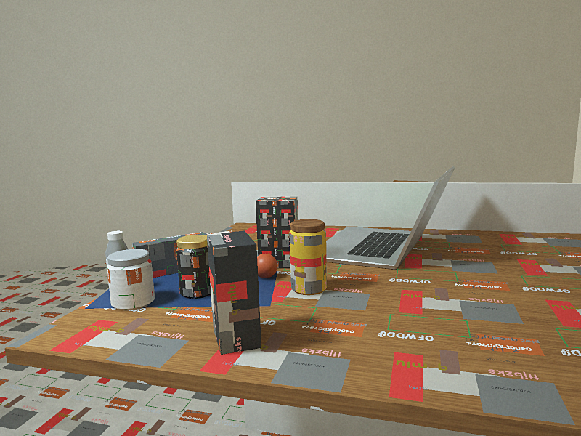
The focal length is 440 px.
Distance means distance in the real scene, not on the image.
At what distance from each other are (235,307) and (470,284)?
21.24 inches

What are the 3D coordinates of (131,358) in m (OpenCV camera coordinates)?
(-0.243, 0.216, 0.677)

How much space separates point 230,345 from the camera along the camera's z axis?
68.1 centimetres

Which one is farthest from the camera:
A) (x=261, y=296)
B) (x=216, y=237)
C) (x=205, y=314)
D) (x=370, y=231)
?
(x=370, y=231)

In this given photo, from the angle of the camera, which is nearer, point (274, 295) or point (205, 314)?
point (205, 314)

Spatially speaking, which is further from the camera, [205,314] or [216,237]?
[205,314]

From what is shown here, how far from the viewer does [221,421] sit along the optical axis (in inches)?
72.92

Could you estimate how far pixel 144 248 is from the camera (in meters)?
1.022

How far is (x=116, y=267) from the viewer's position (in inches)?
33.14

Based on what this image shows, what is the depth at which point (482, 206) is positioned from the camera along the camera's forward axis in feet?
4.541

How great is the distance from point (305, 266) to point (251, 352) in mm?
250

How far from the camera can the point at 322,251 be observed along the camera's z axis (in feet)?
2.938

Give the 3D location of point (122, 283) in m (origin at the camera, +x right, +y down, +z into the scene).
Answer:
(-0.321, 0.125, 0.842)

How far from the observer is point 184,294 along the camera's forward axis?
90.7 centimetres

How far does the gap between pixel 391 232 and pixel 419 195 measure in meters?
0.177

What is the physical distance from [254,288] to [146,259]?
30.0cm

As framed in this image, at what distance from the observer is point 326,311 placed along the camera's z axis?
2.713 feet

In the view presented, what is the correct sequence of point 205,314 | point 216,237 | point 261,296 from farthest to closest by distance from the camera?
point 261,296 > point 205,314 > point 216,237

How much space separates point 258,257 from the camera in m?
1.003

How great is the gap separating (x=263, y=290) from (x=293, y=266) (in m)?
0.092

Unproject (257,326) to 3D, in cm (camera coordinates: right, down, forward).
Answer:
(-5.1, 16.9, 68.7)

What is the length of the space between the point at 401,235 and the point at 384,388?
0.792 m

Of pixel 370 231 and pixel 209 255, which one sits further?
pixel 370 231
